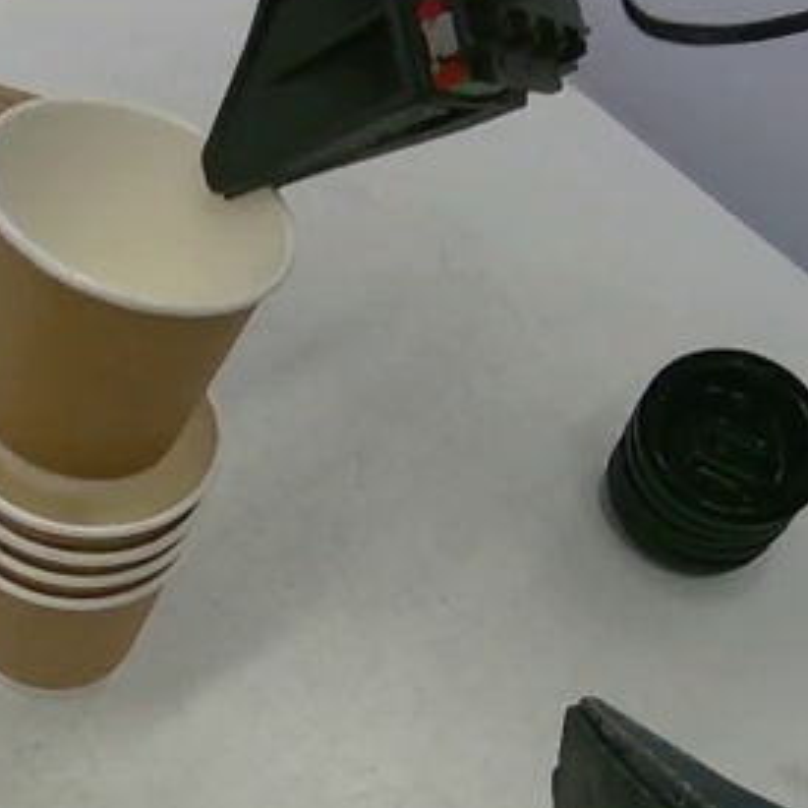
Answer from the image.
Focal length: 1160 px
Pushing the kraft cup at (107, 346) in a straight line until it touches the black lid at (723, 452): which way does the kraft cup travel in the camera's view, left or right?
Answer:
right
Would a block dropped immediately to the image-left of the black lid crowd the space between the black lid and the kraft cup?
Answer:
yes
